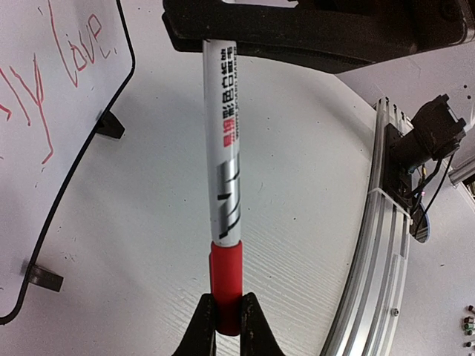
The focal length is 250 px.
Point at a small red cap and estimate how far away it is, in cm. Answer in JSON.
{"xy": [225, 259], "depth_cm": 8.0}
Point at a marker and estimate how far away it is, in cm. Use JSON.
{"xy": [220, 61], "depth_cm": 6.7}
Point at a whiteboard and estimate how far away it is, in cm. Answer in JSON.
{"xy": [67, 57], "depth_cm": 15.8}
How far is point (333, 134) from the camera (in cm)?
38.1
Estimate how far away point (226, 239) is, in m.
0.078
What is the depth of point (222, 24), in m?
0.061
